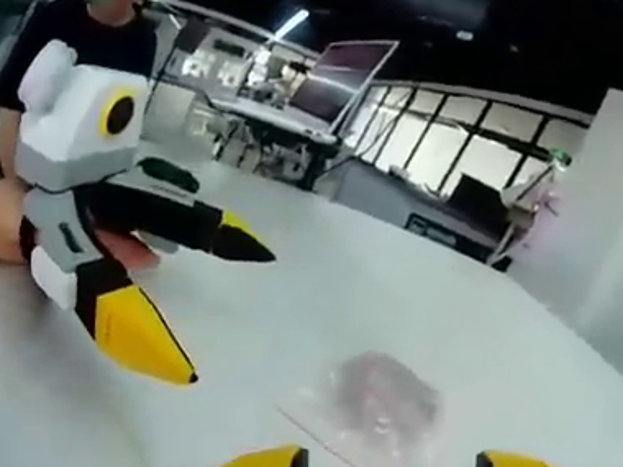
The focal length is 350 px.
What depth does the camera see the bag located at 371,403 at in cm? ~20 centimeters.
Along the viewing direction, how far away is the spot at pixel 491,253 in cm? ~272 centimeters.
Estimate the true distance between the spot at pixel 272,10 and the bag located at 371,403. (in cm) ~576 centimeters.
